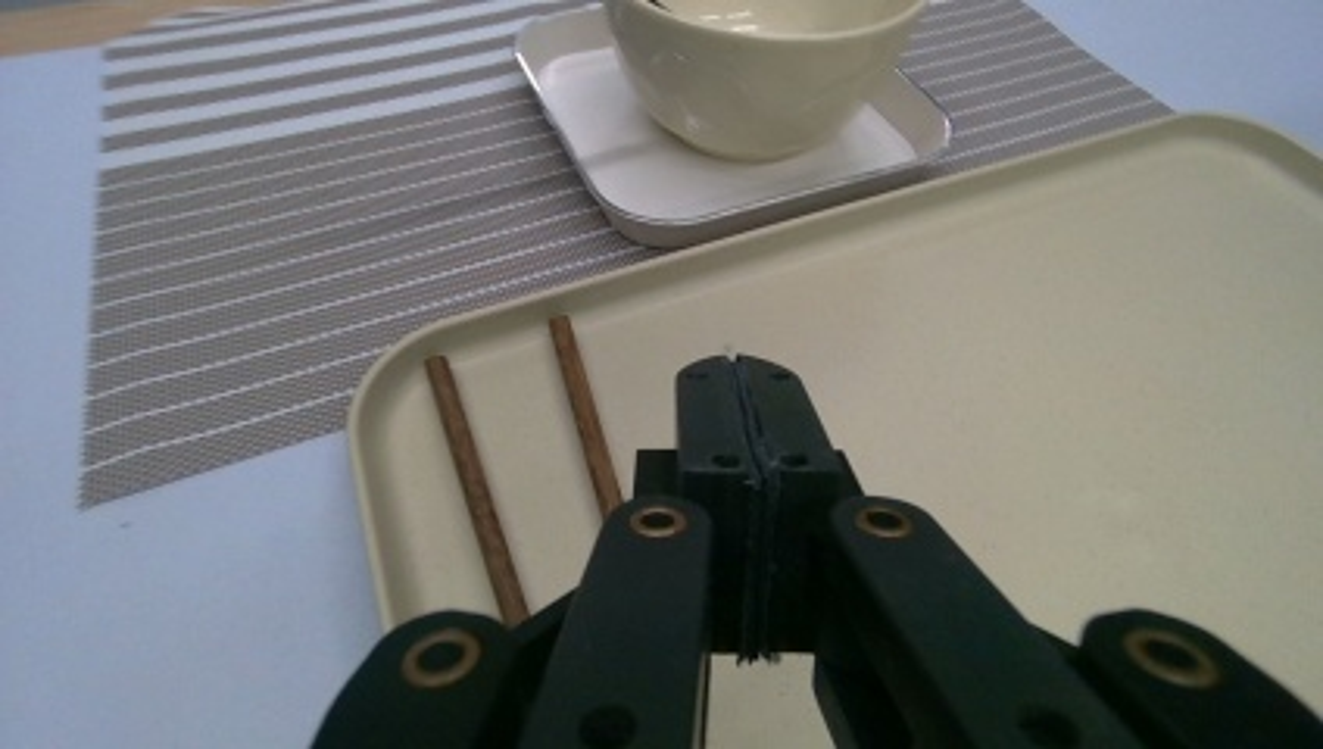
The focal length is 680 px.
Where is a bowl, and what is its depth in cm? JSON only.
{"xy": [750, 70], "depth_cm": 21.3}
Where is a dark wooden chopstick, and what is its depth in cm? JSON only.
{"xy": [503, 575], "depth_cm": 16.3}
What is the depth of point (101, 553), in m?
0.17
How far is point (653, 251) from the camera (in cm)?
24.3
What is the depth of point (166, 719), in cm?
14.8
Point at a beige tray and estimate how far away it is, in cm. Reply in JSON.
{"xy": [1040, 319], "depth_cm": 22.7}
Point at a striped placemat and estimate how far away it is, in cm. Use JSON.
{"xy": [347, 198], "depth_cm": 25.2}
